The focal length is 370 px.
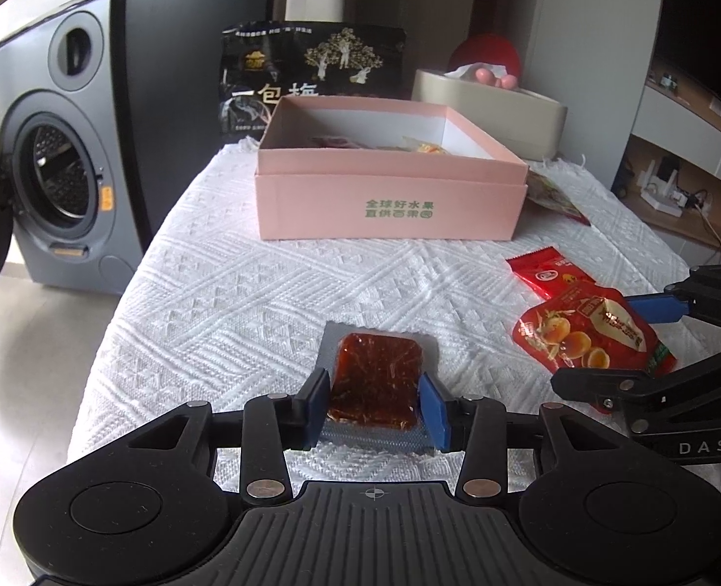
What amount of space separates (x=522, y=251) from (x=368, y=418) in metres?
0.202

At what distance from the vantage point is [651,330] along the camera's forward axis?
0.557ft

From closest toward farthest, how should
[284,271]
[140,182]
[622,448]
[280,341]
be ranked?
[622,448] → [280,341] → [284,271] → [140,182]

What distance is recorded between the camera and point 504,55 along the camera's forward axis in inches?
25.24

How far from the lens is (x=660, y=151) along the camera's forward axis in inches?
47.26

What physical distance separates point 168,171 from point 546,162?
29.04 inches

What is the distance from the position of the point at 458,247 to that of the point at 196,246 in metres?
0.195

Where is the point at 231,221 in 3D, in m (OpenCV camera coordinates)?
(-0.103, -0.057, 0.276)

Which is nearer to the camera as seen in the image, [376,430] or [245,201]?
[376,430]

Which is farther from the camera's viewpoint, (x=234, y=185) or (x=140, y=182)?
(x=140, y=182)

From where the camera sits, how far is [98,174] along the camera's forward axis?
26.27 inches

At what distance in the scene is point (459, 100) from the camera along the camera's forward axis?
16.89 inches

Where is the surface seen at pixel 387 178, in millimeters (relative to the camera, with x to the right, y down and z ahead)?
(18, -76, 237)

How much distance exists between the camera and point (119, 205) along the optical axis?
28.26 inches

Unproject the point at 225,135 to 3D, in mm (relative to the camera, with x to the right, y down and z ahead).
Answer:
(-178, -206, 427)

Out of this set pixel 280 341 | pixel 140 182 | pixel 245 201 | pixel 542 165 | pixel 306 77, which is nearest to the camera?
pixel 280 341

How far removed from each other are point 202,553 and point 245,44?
0.496 metres

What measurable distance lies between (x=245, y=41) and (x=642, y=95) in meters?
1.228

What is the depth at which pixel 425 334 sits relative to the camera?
198 mm

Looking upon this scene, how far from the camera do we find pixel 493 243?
0.281m

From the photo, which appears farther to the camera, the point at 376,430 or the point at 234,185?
the point at 234,185

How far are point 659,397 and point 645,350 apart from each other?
7.4cm

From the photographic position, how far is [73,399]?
0.674m
